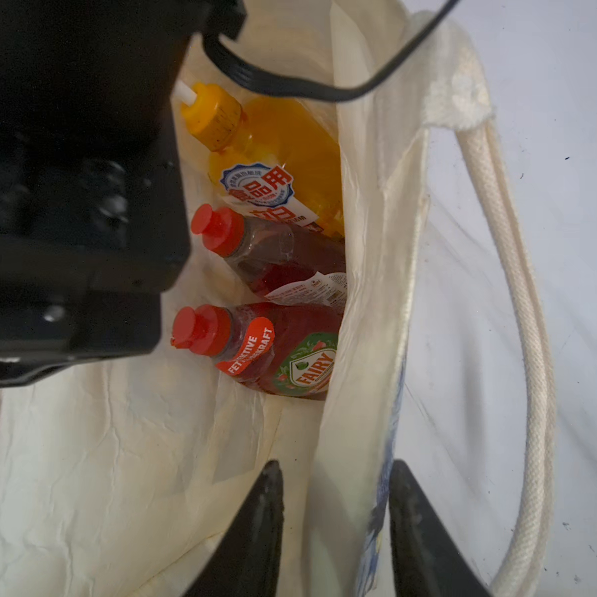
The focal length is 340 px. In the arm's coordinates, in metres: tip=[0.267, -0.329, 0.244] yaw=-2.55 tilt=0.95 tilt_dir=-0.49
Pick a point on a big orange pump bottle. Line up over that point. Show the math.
Big orange pump bottle: at (276, 145)
Where the gripper would land: (489, 436)
Offset right in the picture ≈ -0.074 m
Offset up in the picture ≈ 0.175 m
Picture right, in the arm's axes = (cos(yaw), sin(yaw)) = (cos(-2.55), sin(-2.55)) = (-0.830, -0.558)
Picture up, in the arm's axes = (-sin(yaw), cos(yaw)) = (0.558, -0.830)
Move = offset right * picture right + offset up * picture up = -0.074 * (-0.830, -0.558) + 0.175 * (0.558, -0.830) = (0.159, -0.104) m
Goal = tip + move = (0.267, -0.329) + (0.159, -0.104) = (0.426, -0.433) m
Length of the move = sqrt(0.159^2 + (-0.104)^2) = 0.190 m
Already lined up (within 0.02 m)? 0.190 >= 0.02, so no
